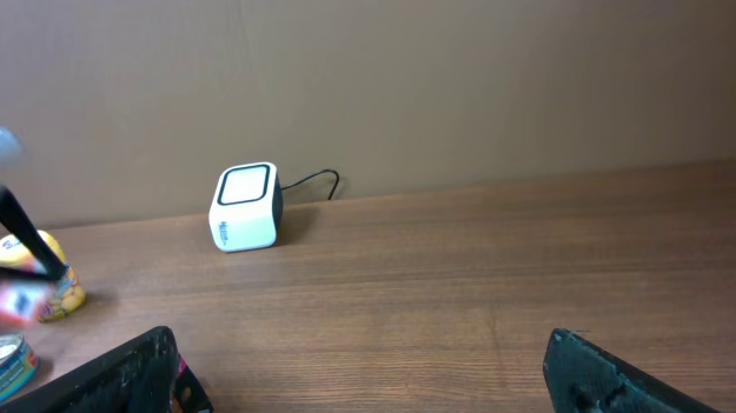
Depth of the spot at pixel x=237, y=191 from the viewer, in mm? Just the number.
542

Say how far the spot at pixel x=220, y=213 is from the spot at pixel x=192, y=125. Answer in mm. Just the number.
201

In this image, is the spot at pixel x=631, y=352 over 600 mm away from the camera? True or false?
False.

Compute the depth difference, the spot at pixel x=220, y=213 minus the spot at pixel x=42, y=350. Answer in mm. Just the number.
117

What's the distance from my viewpoint to the spot at pixel x=569, y=392, in mm? Just the number.
85

Distance of the spot at pixel x=192, y=125 from the lens, in mm? Just the number.
624

